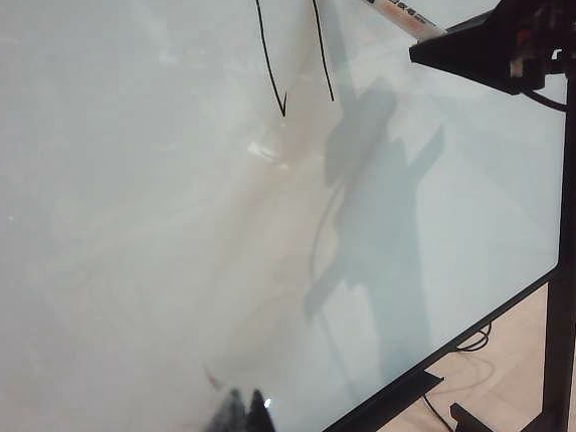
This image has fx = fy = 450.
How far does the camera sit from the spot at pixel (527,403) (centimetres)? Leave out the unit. 122.4
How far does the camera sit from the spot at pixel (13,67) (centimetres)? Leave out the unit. 27.8
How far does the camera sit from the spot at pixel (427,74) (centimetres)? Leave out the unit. 44.5
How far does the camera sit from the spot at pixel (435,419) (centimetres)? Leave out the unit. 125.2
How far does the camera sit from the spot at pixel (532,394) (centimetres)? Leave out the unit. 124.5
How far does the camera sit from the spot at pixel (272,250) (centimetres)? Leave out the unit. 41.6
